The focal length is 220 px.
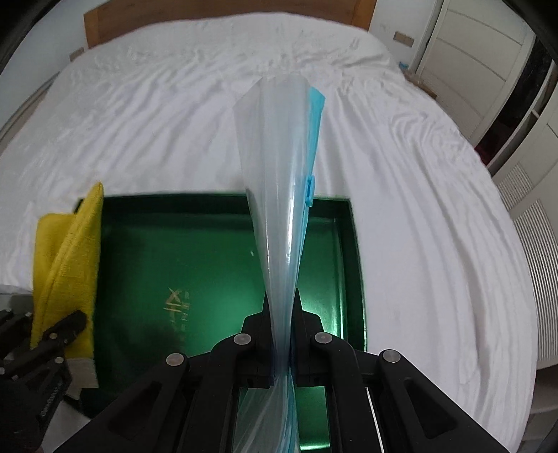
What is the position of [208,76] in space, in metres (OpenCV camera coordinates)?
(-0.174, -0.378, 0.442)

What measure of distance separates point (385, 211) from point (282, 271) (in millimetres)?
216

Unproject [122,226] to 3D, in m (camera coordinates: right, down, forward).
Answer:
(-0.181, -0.002, 0.212)

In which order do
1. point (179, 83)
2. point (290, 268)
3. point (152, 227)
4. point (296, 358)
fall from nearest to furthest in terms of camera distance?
1. point (296, 358)
2. point (290, 268)
3. point (152, 227)
4. point (179, 83)

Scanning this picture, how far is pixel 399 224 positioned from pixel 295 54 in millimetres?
680

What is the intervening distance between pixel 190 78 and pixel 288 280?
1.877 feet

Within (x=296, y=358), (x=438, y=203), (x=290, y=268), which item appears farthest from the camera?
(x=438, y=203)

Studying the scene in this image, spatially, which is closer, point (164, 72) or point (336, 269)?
point (336, 269)

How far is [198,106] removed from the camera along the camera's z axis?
360mm

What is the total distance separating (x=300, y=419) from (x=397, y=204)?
275 mm

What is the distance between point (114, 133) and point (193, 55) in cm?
47.4

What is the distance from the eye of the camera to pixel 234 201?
0.708 ft

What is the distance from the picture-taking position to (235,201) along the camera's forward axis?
21.6 centimetres

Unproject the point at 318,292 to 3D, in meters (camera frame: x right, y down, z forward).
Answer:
(0.036, 0.060, 0.195)

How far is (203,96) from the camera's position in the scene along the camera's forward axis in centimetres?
38.2

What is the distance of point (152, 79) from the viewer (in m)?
0.45

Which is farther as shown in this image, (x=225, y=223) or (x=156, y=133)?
(x=156, y=133)

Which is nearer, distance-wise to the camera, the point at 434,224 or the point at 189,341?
the point at 189,341

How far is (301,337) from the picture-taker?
83 mm

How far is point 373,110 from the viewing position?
41.6cm

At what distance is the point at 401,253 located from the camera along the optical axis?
0.762 ft

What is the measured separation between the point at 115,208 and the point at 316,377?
0.853ft

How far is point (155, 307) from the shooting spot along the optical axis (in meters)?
0.18
